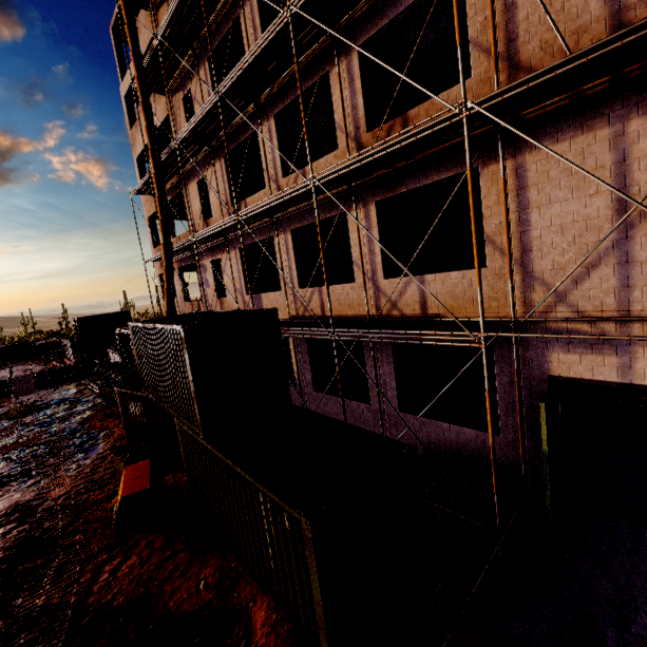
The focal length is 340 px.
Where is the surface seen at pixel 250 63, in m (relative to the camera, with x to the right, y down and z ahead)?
(-2.14, -7.68, 9.90)

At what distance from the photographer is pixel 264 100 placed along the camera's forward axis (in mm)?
11713

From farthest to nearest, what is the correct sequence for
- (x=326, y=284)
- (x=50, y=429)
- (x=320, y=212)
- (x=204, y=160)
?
(x=50, y=429) > (x=204, y=160) > (x=320, y=212) > (x=326, y=284)

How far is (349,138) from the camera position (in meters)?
9.63

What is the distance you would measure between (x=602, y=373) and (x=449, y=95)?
21.6ft

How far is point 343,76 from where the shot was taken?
938 cm

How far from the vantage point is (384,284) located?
971 centimetres

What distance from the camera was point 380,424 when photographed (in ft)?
35.8

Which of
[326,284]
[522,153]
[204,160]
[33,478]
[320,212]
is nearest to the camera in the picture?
[522,153]

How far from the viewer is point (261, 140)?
12672 millimetres

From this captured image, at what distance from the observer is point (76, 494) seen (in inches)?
425

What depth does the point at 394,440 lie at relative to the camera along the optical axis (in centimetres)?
640

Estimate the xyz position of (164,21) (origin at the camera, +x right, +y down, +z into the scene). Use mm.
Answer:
(-6096, -11595, 12866)

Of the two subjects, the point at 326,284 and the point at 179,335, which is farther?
the point at 326,284

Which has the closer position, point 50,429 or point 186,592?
point 186,592

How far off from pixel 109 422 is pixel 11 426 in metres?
7.38

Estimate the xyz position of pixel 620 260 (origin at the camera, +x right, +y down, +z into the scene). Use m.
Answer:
(5.20, -1.12, 5.85)

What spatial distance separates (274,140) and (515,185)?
28.2 feet

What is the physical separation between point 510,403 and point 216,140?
14.9m

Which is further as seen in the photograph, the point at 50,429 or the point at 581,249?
the point at 50,429

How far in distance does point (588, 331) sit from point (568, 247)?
1.65 m

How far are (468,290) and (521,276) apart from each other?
3.92ft

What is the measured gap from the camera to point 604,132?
5.68m
